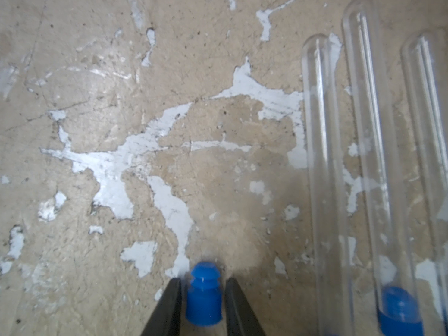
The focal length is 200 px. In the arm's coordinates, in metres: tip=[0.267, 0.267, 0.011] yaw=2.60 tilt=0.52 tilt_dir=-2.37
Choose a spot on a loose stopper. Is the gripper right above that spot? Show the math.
Loose stopper: at (204, 296)
Going straight down, the gripper lands at: (204, 291)
Error right in the picture ≈ -0.001 m
Error up in the picture ≈ 0.000 m
Picture right, in the arm's axes = (cos(yaw), sin(yaw)) = (cos(2.60), sin(2.60)) = (-0.857, 0.516)
Picture up, in the arm's axes = (-sin(yaw), cos(yaw)) = (-0.516, -0.857)
Move = error right × picture right + error up × picture up = -0.001 × (-0.857, 0.516) + 0.000 × (-0.516, -0.857) = (0.001, -0.001) m
Goal = tip + move = (0.267, 0.267) + (0.001, -0.001) = (0.268, 0.266) m
Length of the move = √(0.001² + (-0.001)²) = 0.001 m
Lined up (within 0.02 m)? 0.001 < 0.02, so yes
